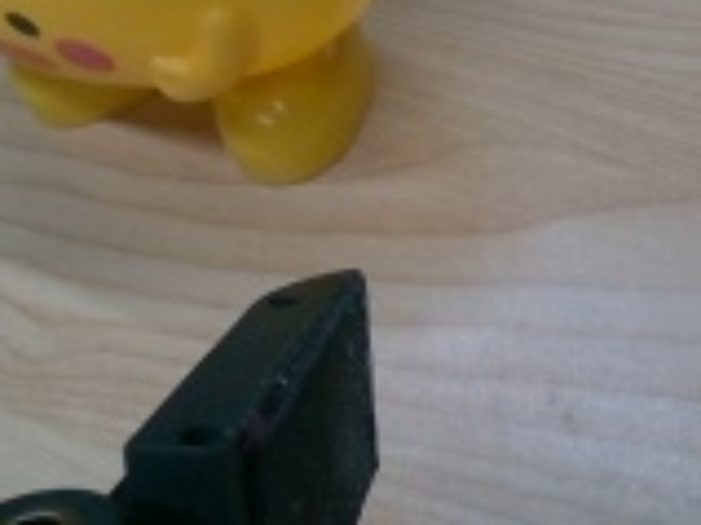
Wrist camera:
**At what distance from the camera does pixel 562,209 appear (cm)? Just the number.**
18.2

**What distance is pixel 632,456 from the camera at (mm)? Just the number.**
148

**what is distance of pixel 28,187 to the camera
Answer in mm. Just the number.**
233

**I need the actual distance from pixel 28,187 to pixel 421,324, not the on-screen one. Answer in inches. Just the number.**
4.0

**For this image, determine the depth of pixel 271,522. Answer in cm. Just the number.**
7.7

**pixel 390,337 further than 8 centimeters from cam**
Yes

